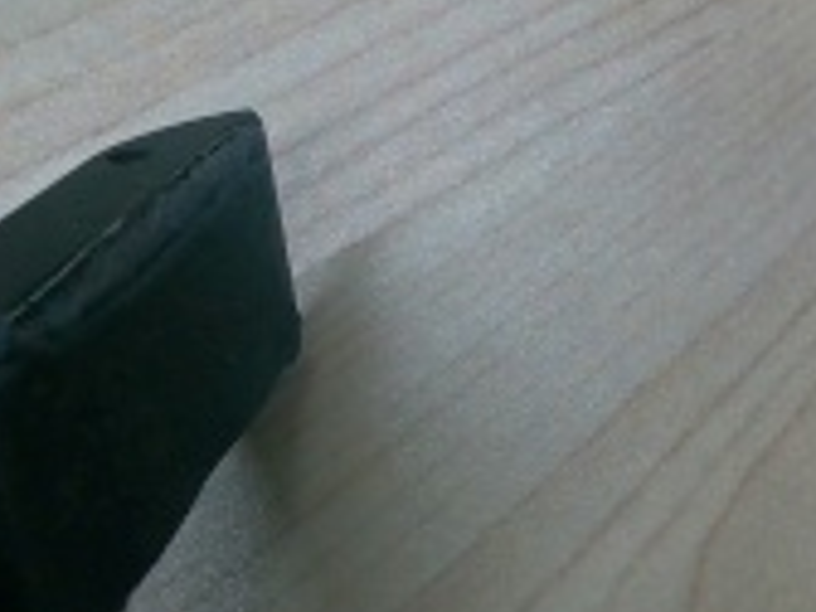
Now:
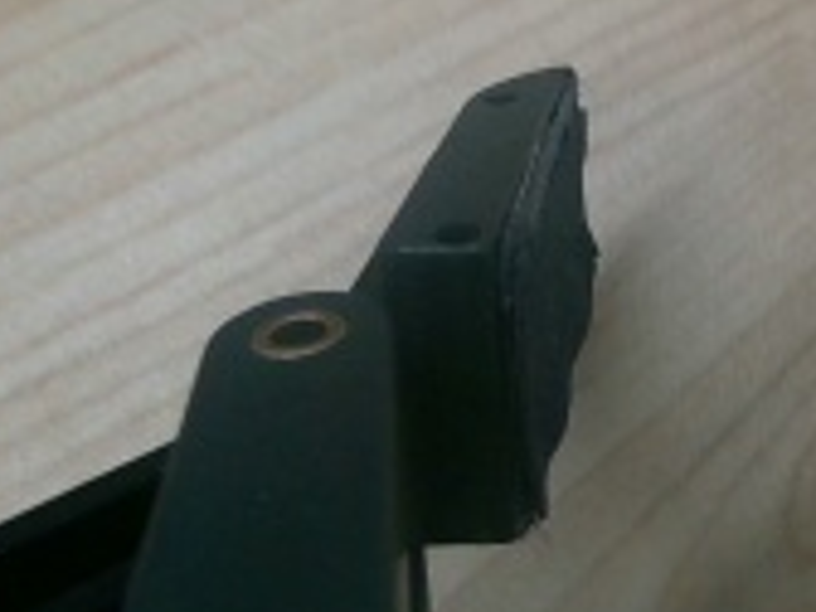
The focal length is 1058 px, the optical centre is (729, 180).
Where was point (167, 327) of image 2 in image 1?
out of view
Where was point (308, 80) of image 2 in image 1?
[143, 90]
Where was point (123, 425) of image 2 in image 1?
out of view
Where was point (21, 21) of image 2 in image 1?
out of view
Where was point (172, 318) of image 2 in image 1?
out of view
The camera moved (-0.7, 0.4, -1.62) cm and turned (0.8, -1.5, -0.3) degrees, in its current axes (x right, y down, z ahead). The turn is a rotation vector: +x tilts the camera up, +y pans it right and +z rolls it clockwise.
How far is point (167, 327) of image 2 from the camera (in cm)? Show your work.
Same point in image 1: out of view, so can't triangulate
Estimated depth ≈ 11.4 cm
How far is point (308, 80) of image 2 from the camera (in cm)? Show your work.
Same point in image 1: (143, 90)
Lens distortion: small
Corrected for the turn = (143, 90) rotated by (-0.8, 1.5, 0.3) degrees = (180, 103)
Disparity in x = 180 - 308 = -128 px
Pixels from centre = 180 - 729 = -549 px
Depth = (focal length × move right - pixels from centre × move ahead) / disparity = (1058 × (-0.7) - (-549) × (-1.62)) / (-128) = (-740.6 - 889.38) / (-128) = -1629.98 / (-128) = 12.7 cm
